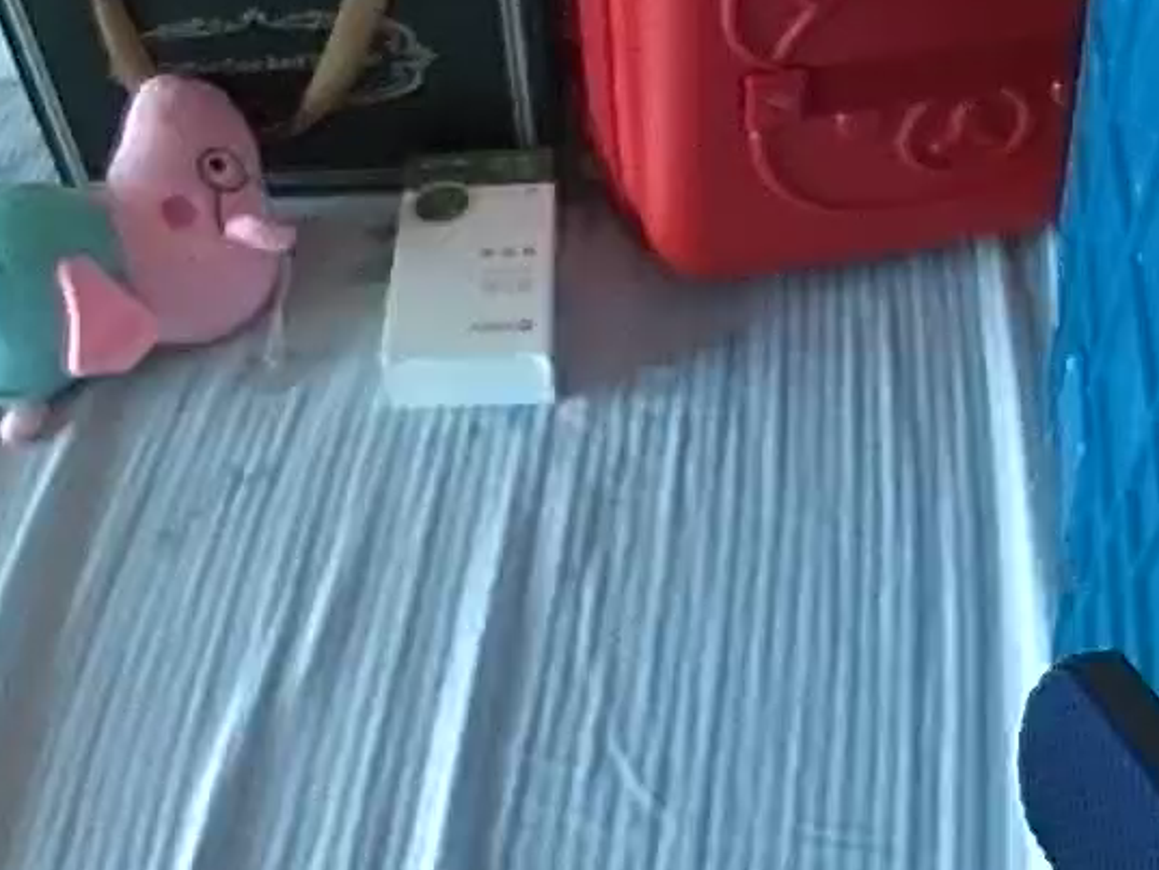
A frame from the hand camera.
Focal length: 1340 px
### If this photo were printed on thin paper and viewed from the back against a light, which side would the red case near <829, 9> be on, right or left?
Left.

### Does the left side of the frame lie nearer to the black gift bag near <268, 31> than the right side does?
Yes.

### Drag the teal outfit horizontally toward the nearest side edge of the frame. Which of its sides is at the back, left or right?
Right.

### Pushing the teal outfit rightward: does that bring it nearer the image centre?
Yes.

